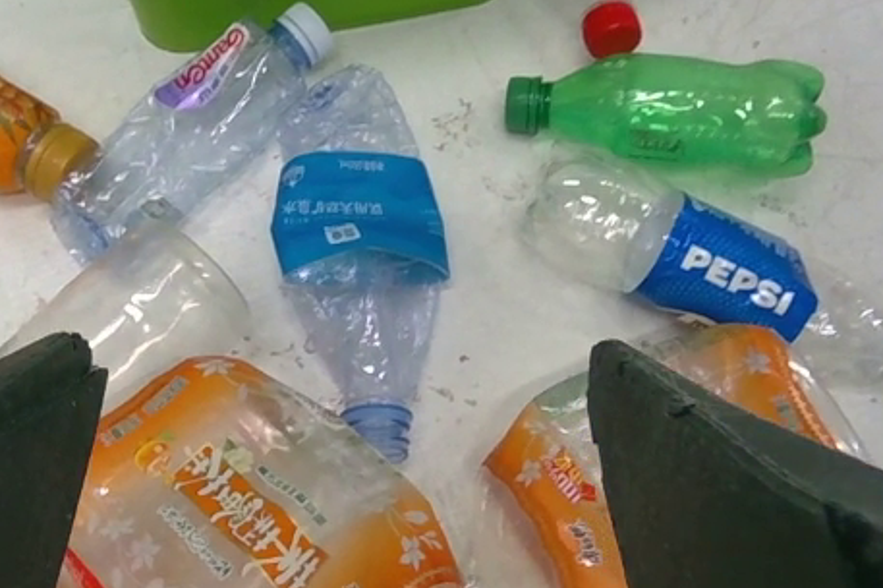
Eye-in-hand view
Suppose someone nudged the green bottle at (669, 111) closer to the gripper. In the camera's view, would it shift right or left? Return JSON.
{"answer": "left"}
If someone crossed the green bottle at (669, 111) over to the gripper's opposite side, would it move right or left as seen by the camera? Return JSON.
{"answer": "left"}
